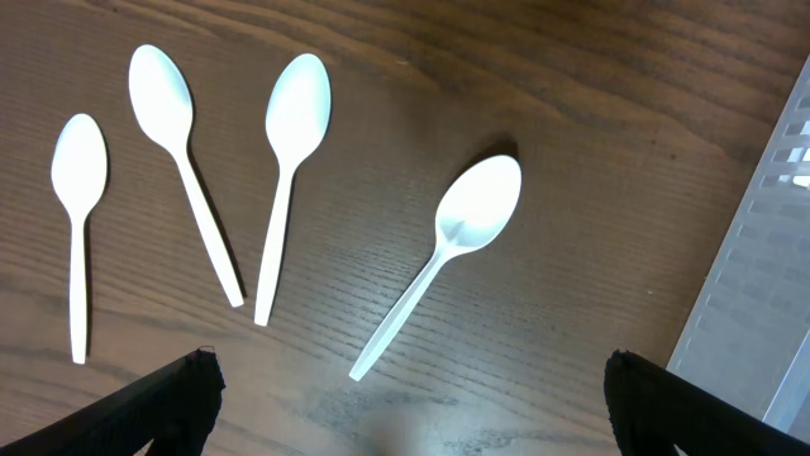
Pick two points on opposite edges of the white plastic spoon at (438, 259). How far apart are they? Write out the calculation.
True size: about 16.9 cm
Edges: (352, 378), (512, 158)
Size in pixels = sqrt((512 - 352)^2 + (378 - 158)^2) = 272 px
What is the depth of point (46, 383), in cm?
29.3
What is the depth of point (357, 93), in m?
0.238
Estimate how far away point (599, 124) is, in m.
0.226
